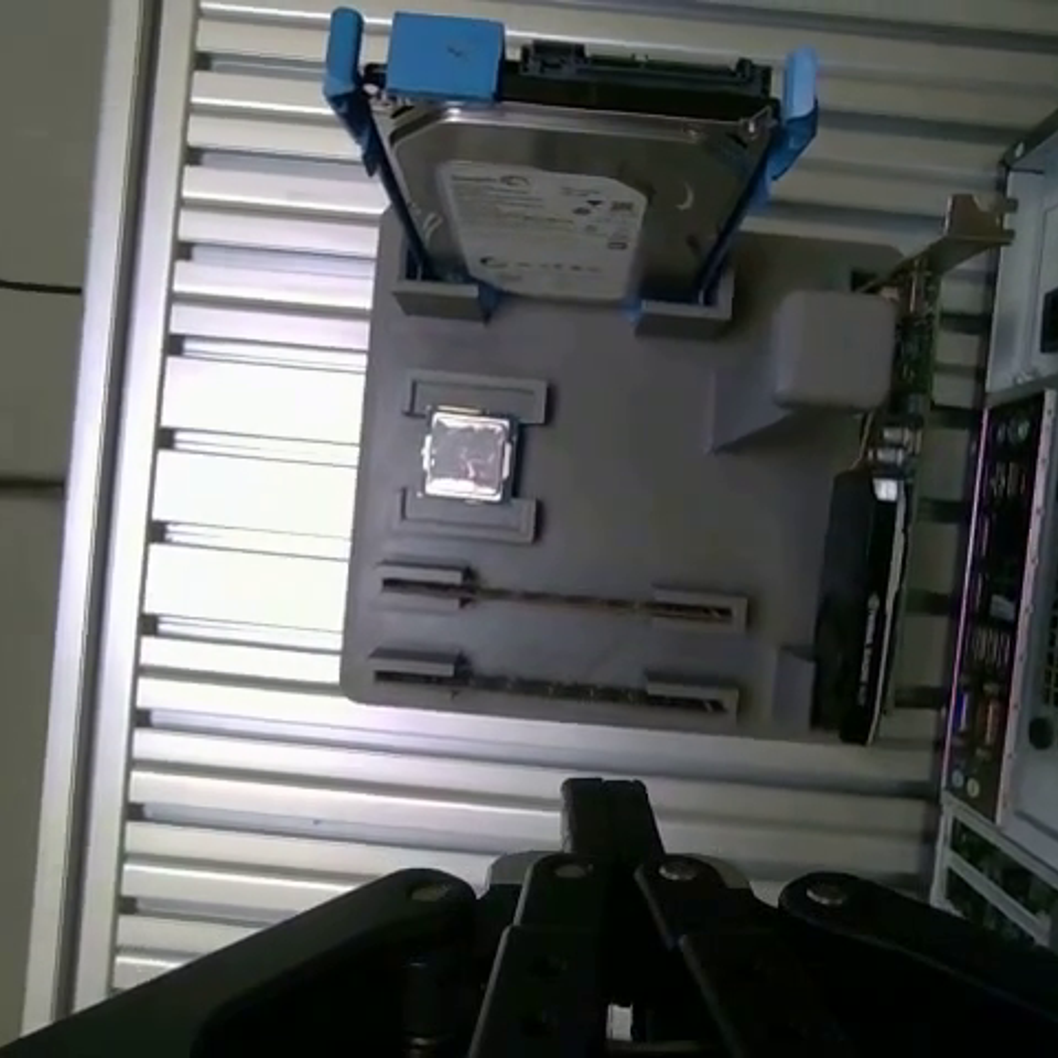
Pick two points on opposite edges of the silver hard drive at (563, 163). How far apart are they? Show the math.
Physical size ≈ 11.0 cm
Opposite edges: (360, 144), (770, 184)
Size in the image = √((770 − 360)² + (184 − 144)²) = 412 px
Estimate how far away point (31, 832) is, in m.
1.161
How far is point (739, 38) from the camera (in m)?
0.359
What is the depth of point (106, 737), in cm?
36.4
